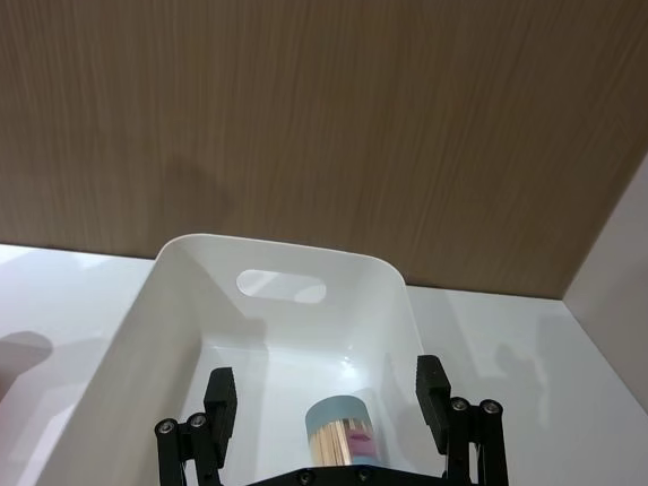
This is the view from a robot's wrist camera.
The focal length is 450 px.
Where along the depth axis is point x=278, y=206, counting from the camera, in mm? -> 495 mm
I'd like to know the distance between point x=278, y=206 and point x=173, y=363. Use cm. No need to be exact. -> 20 cm
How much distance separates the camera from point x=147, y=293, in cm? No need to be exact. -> 32 cm
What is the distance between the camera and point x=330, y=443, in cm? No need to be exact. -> 32 cm
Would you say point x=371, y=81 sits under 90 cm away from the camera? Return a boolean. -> true
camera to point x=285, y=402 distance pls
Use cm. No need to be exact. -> 39 cm
